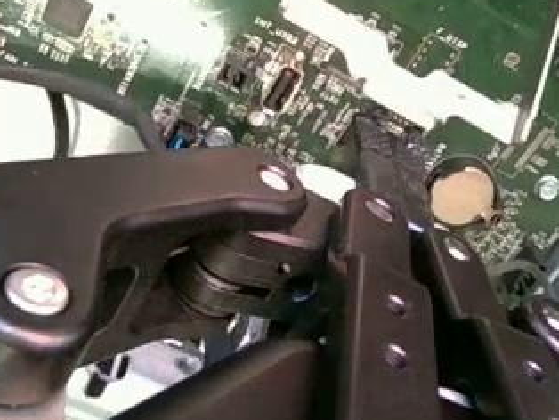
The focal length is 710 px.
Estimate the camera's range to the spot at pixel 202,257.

approximately 11.0 centimetres

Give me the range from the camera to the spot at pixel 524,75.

approximately 19.6 centimetres

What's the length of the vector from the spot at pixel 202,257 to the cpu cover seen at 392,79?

approximately 10.6 centimetres

